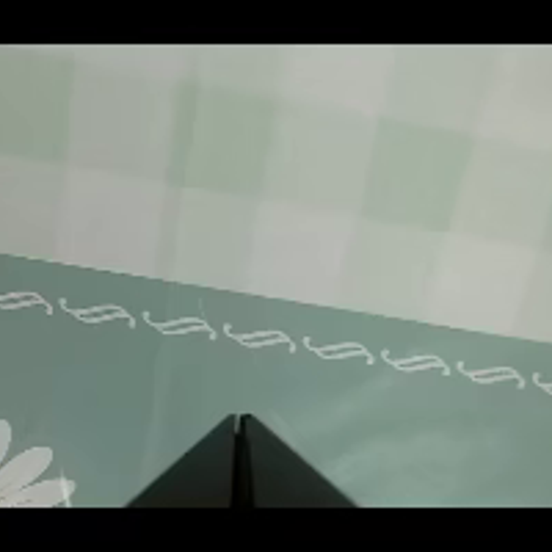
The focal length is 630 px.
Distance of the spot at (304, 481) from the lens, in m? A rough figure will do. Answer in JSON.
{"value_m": 0.14}

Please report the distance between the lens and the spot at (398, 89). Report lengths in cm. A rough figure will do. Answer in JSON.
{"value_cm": 26}

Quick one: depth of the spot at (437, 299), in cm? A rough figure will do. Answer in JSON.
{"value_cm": 29}

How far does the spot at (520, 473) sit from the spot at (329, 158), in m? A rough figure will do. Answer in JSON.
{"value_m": 0.18}

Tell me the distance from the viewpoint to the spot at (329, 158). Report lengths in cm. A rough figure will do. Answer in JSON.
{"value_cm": 27}

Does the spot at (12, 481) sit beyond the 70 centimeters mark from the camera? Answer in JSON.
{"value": false}

